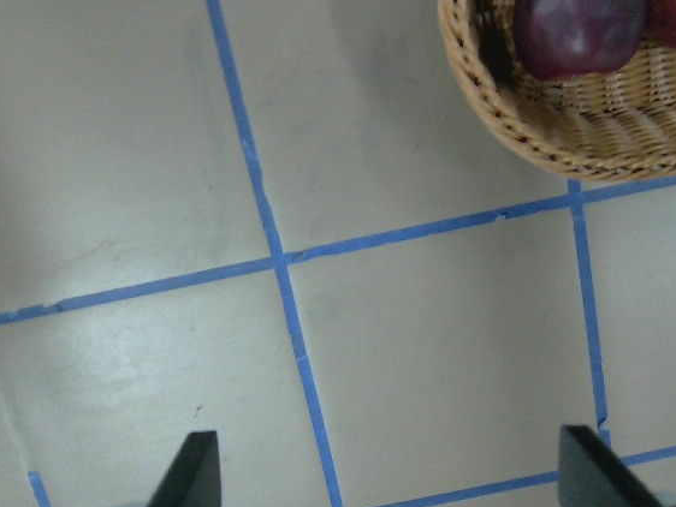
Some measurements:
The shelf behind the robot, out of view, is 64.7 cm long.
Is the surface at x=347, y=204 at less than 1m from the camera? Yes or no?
yes
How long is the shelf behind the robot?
The shelf behind the robot is 64.7 cm long.
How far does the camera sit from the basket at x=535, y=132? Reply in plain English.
Looks like 0.357m.
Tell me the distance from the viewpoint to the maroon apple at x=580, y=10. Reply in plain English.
0.344m, roughly.
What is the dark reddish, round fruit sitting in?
It is sitting in a woven basket.
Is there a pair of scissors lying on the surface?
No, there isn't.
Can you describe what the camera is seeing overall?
The camera looks down at a pale surface marked with blue lines that form a grid. A woven container holding dark red, round fruit-like items is partly visible in the upper right corner. The dark tips of a gripper show along the bottom edge.
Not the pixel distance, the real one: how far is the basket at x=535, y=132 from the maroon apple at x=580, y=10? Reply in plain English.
Best guess: 0.080m.
